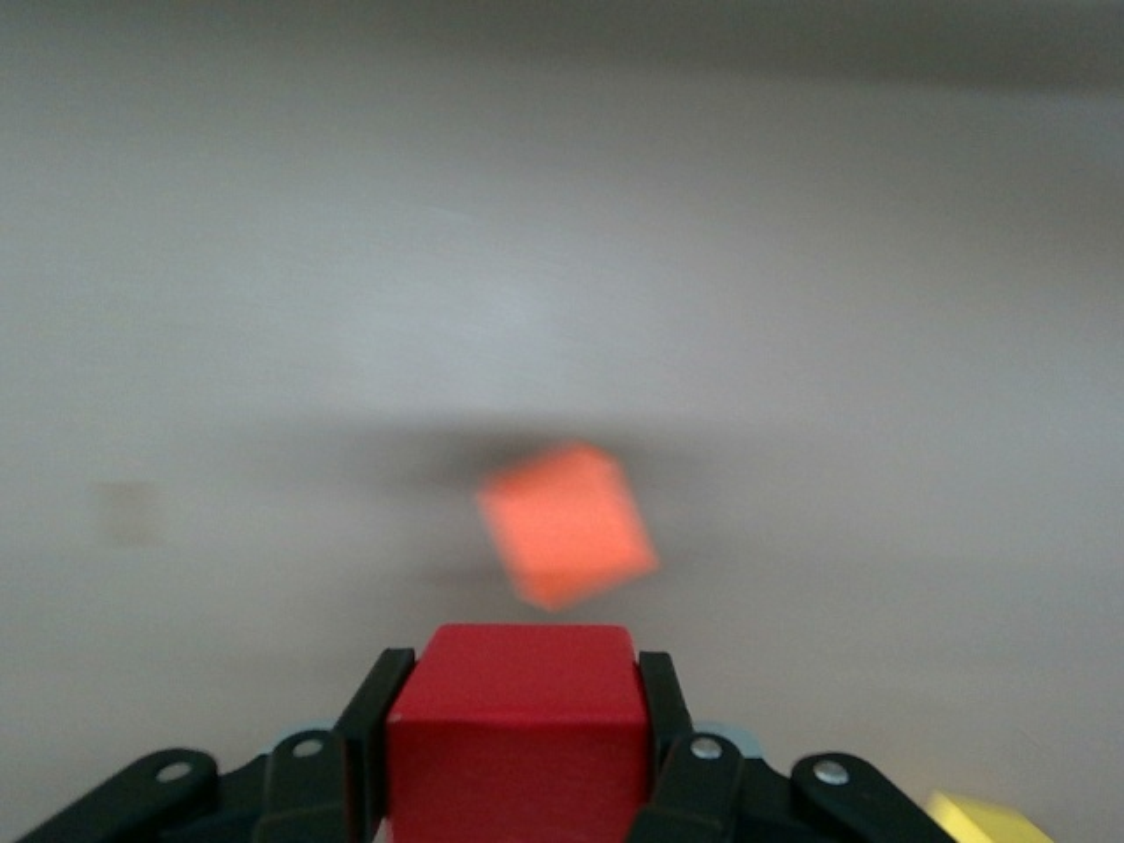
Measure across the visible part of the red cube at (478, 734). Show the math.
Real span ≈ 4.7 cm
Edge pixels: (387, 734), (648, 734)
Span in pixels = 648 − 387 = 261 px
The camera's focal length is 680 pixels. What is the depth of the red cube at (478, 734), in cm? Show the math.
Depth = focal length × real span ÷ span in pixels = 680 × 4.7 ÷ 261 = 12.2 cm
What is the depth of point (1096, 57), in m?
0.326
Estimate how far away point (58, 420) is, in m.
0.296
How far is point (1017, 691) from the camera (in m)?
0.350
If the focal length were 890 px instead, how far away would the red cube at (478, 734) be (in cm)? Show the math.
Depth = focal length × real span ÷ span in pixels = 890 × 4.7 ÷ 261 = 16.0 cm
